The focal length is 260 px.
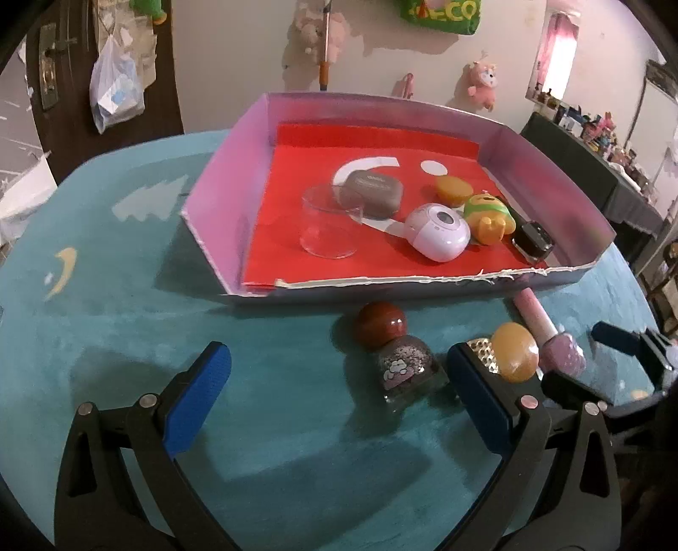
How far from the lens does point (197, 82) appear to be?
0.821 meters

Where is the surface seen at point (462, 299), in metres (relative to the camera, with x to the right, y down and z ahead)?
(0.083, 0.019, 0.157)

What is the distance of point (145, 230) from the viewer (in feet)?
0.583

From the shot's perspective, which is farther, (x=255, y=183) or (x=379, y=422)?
(x=255, y=183)

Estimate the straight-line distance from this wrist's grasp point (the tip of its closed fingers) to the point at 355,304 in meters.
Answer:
0.026

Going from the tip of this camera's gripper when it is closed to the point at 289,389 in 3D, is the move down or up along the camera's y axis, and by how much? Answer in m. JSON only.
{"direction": "down", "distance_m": 0.023}

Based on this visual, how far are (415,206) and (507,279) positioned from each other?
11.4 cm

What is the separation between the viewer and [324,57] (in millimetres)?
730

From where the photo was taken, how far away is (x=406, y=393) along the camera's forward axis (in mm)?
102

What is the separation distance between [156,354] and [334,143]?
0.863ft

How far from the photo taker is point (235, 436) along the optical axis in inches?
3.86

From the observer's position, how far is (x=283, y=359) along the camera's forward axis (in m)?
0.126

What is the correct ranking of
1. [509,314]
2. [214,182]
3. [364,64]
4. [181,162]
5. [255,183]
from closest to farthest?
[214,182]
[509,314]
[255,183]
[181,162]
[364,64]

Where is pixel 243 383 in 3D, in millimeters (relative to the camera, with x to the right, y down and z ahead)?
(-46, 56, 116)

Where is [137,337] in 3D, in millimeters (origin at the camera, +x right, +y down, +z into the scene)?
(-121, 40, 121)

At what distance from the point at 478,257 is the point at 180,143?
38.5cm

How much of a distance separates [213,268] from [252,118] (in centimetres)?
14.6

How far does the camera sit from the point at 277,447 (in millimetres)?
97

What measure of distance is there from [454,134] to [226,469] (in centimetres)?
37.8

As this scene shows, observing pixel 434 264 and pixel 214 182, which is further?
pixel 434 264

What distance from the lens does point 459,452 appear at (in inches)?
3.81

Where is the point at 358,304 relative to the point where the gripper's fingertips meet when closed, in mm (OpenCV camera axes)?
(12, -15, 18)

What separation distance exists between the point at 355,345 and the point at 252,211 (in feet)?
0.408

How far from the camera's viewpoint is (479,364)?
0.084 meters

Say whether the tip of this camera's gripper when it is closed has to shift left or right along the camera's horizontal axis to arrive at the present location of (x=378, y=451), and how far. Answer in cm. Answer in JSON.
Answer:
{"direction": "right", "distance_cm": 1.9}

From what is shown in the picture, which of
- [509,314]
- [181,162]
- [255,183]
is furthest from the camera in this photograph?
[181,162]

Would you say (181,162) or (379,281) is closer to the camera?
(379,281)
